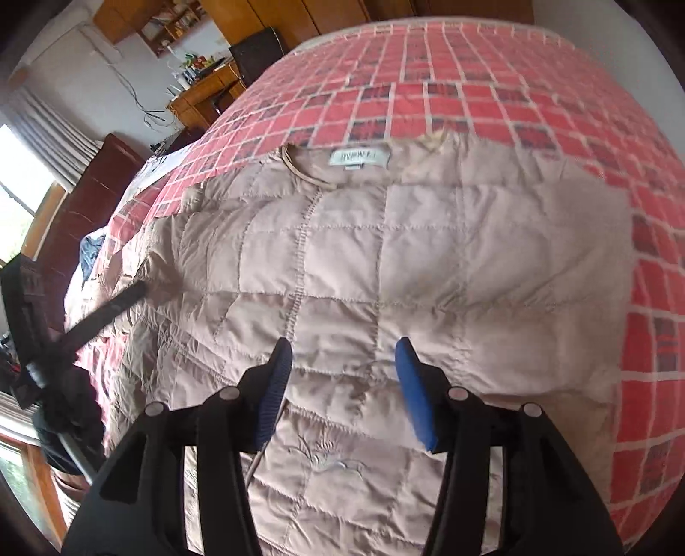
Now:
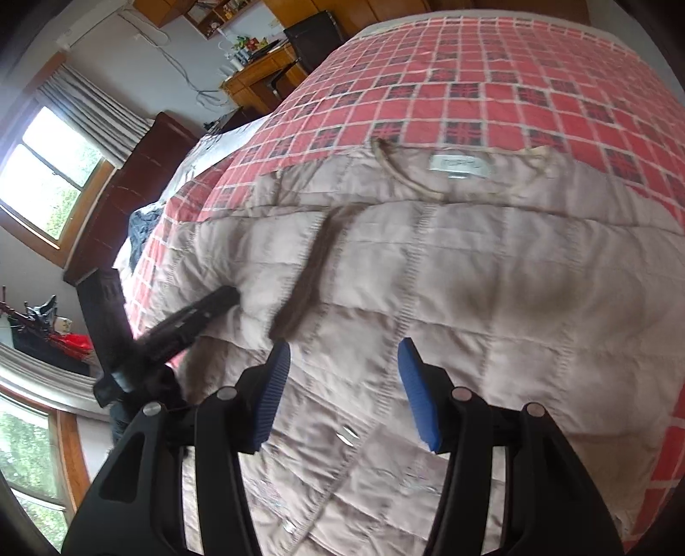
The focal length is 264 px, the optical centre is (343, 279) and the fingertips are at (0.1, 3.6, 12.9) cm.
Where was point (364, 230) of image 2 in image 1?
[260, 223]
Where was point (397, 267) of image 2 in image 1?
[286, 251]
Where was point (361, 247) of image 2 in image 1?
[258, 238]
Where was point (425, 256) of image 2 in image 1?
[310, 238]
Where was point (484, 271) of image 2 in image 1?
[365, 244]
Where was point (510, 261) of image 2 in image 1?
[389, 231]
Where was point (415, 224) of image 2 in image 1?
[304, 211]
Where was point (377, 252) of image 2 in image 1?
[270, 240]
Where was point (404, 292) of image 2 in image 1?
[296, 273]
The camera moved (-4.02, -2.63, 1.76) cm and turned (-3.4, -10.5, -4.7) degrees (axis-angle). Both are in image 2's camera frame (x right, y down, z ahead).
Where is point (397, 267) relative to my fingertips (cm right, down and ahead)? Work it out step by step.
Match in image 1: (286, 251)
Lens distortion: small
Without the rotation = (286, 251) rotated by (3.4, 10.5, 4.7) degrees = (338, 233)
Parallax in x = 338 - 397 = -59 px
Pixels from centre = 338 - 343 = -5 px
Depth = (focal length * move right - pixels from centre * move ahead) / parallax = (264 * (-4.02) - (-5) * 1.76) / (-59) = (-1061.28 - (-8.8)) / (-59) = -1052.48 / (-59) = 17.8 cm
Right of the camera = (x - centre x) * depth / focal length = (397 - 343) * 17.8 / 264 = 3.6 cm
Down from the camera = (y - centre y) * depth / focal length = (267 - 279) * 17.8 / 264 = -0.8 cm
Offset = (right, down, depth) - fingertips = (3.6, -0.8, 17.8) - (0.1, 3.6, 12.9) = (3.5, -4.4, 4.9) cm
Would closing now pinch that exact spot? no
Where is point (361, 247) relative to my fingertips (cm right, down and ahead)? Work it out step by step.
Match in image 1: (258, 238)
Lens distortion: too large to triangulate
Depth by eye ~ 19.0 cm
Right of the camera = (x - centre x) * depth / focal length = (361 - 343) * 19.0 / 264 = 1.3 cm
Down from the camera = (y - centre y) * depth / focal length = (247 - 279) * 19.0 / 264 = -2.3 cm
Offset = (right, down, depth) - fingertips = (1.3, -2.3, 19.0) - (0.1, 3.6, 12.9) = (1.2, -5.9, 6.1) cm
Would closing now pinch that exact spot? no
